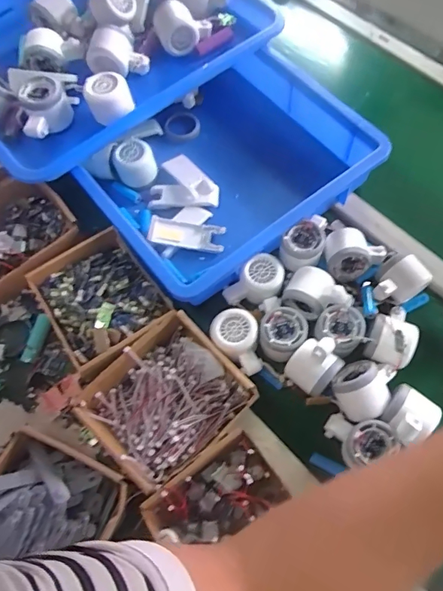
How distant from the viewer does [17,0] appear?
0.785 meters

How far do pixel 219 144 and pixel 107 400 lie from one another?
0.462m

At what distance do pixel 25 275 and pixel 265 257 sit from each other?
31.3 centimetres

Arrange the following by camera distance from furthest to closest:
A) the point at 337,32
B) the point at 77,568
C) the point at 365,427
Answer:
the point at 337,32 > the point at 365,427 > the point at 77,568

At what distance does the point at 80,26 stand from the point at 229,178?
1.092 ft

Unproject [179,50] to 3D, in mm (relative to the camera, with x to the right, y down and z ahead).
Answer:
(-62, -383, 689)

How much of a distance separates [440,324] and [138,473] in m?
0.425

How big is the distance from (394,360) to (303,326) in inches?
4.70

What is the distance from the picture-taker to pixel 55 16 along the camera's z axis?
70.9 cm

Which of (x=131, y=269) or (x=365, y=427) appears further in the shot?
(x=131, y=269)

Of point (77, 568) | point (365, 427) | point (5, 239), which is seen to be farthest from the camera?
point (5, 239)

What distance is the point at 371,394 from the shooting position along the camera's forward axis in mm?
487

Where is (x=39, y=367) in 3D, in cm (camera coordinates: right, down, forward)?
(-22.5, 9.0, 56.0)

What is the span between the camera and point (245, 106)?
0.755 m

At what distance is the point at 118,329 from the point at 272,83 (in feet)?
1.599

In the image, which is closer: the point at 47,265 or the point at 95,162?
the point at 47,265

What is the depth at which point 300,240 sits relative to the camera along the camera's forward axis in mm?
567

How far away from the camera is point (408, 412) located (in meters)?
0.461

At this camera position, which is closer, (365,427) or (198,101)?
(365,427)

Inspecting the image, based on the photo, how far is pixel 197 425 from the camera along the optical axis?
491mm

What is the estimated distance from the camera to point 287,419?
53.0 cm

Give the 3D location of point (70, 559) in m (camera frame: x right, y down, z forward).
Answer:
(-0.080, 0.142, 0.235)

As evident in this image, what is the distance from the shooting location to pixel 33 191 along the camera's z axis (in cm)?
67.5
